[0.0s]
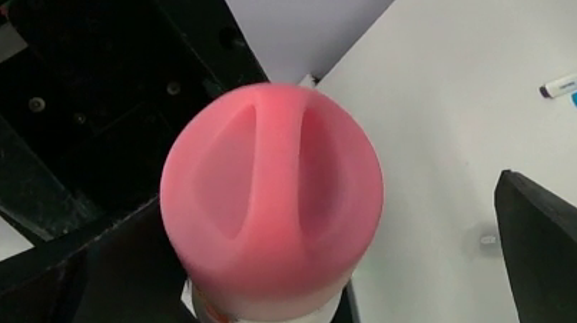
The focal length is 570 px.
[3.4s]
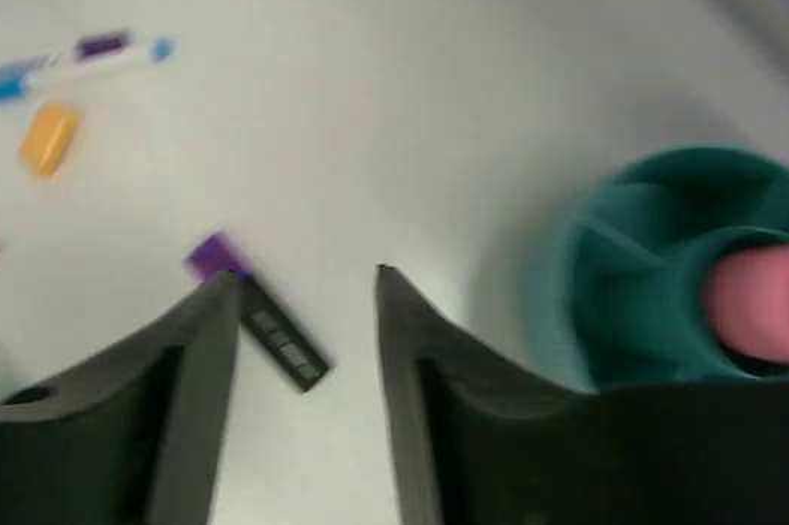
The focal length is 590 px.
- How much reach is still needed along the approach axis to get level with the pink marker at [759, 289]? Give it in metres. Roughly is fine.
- about 0.03 m
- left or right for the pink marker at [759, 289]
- right
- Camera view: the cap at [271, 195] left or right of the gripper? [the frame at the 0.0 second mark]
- left
